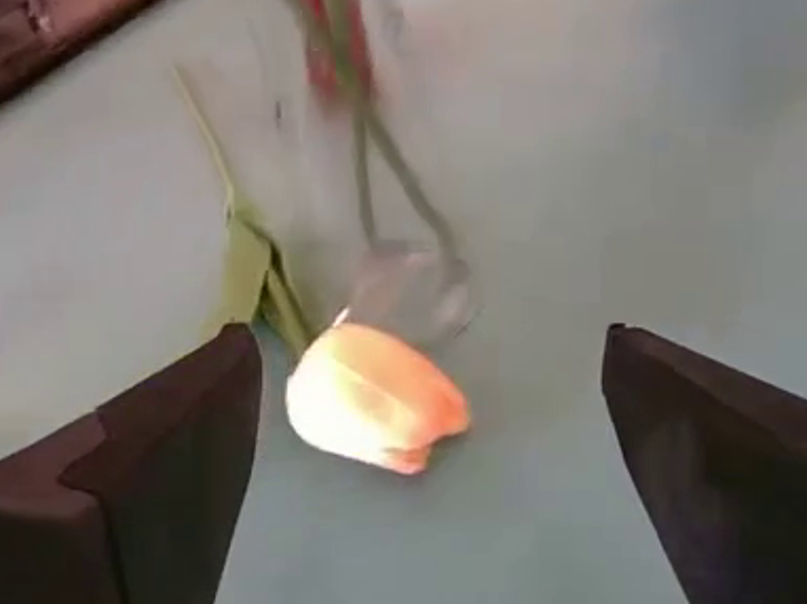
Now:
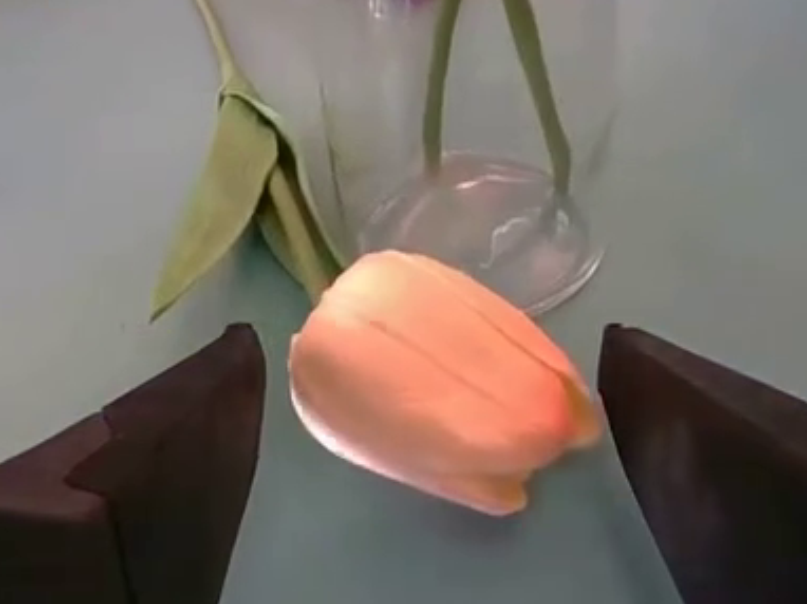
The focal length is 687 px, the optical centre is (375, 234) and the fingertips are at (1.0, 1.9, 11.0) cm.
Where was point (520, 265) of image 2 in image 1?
[425, 317]
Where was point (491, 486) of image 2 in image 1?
[404, 457]
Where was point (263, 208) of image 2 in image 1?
[264, 296]
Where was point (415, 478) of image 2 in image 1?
[360, 456]
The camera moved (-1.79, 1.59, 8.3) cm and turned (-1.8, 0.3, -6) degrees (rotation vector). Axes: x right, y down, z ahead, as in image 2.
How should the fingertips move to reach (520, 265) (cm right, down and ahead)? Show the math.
Match in image 1: (425, 317)
Lens distortion: small
Corrected for the turn = (425, 317) rotated by (1.8, -0.3, 6) degrees = (413, 300)
Shift in x = 413 − 520 = -107 px
Pixels from centre = 413 − 375 = 38 px
Depth = (focal length × move right − pixels from centre × move ahead) ÷ shift = (687 × (-1.79) − 38 × 8.3) ÷ (-107) = (-1229.73 − 315.4) ÷ (-107) = -1545.13 ÷ (-107) = 14.4 cm
Right of the camera = (x − centre x) × depth ÷ focal length = (520 − 375) × 14.4 ÷ 687 = 3.0 cm
Down from the camera = (y − centre y) × depth ÷ focal length = (265 − 234) × 14.4 ÷ 687 = 0.6 cm
From the fingertips = (right, down, depth) − fingertips = (3.0, 0.6, 14.4) − (1.0, 1.9, 11.0) = (2.0, -1.3, 3.4) cm
Is that point where the fingertips would close? no
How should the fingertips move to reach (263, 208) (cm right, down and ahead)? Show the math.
Match in image 1: (264, 296)
Lens distortion: small
Corrected for the turn = (264, 296) rotated by (1.8, -0.3, 6) degrees = (256, 262)
Shift in y = 262 − 208 = 54 px
Pixels from centre = 262 − 234 = 28 px
Depth = (focal length × move down − pixels from centre × move ahead) ÷ shift = (687 × 1.59 − 28 × 8.3) ÷ 54 = (1092.33 − 232.4) ÷ 54 = 859.93 ÷ 54 = 15.9 cm
Right of the camera = (x − centre x) × depth ÷ focal length = (263 − 375) × 15.9 ÷ 687 = -2.6 cm
Down from the camera = (y − centre y) × depth ÷ focal length = (208 − 234) × 15.9 ÷ 687 = -0.6 cm
From the fingertips = (right, down, depth) − fingertips = (-2.6, -0.6, 15.9) − (1.0, 1.9, 11.0) = (-3.6, -2.5, 4.9) cm
Is that point where the fingertips would close? no
